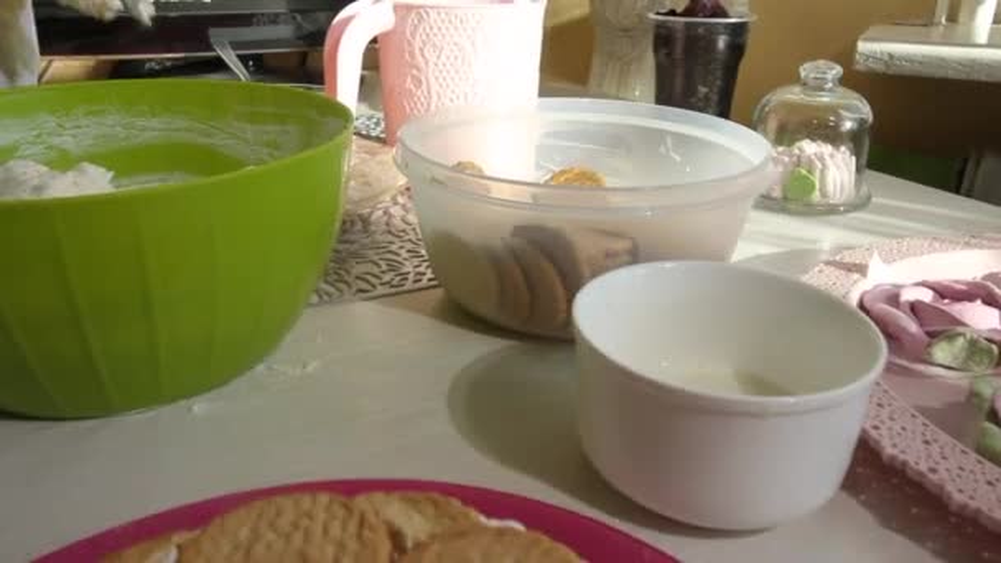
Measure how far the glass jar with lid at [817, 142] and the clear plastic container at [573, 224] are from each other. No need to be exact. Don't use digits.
Thirty-two centimetres.
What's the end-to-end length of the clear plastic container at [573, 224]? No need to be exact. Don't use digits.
Nineteen centimetres.
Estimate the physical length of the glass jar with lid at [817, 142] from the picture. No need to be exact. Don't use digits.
Ten centimetres.
